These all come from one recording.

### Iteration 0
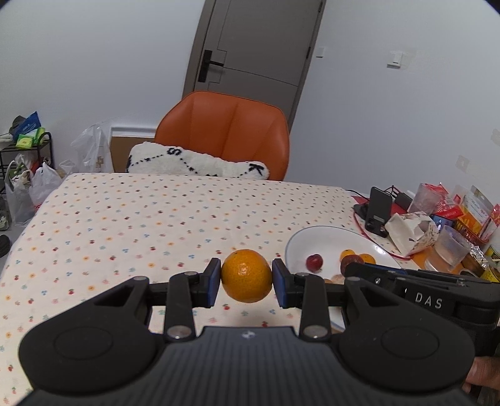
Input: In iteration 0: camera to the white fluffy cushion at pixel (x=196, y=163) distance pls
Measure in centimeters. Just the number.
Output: 73.3
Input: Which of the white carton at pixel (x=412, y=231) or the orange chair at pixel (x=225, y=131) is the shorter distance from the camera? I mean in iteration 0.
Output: white carton

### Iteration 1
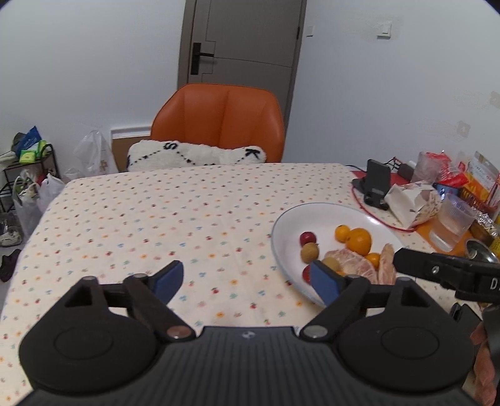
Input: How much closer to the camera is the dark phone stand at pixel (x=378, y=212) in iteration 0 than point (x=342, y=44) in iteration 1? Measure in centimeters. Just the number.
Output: 59.3
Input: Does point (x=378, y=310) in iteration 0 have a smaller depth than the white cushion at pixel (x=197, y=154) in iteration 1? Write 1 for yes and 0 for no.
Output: 1
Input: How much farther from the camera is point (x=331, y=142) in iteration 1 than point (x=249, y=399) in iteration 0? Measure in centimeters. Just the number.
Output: 132.6
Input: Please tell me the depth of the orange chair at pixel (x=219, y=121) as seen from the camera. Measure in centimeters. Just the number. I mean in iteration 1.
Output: 81.3
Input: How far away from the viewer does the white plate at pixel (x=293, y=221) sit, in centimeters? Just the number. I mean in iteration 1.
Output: 33.2
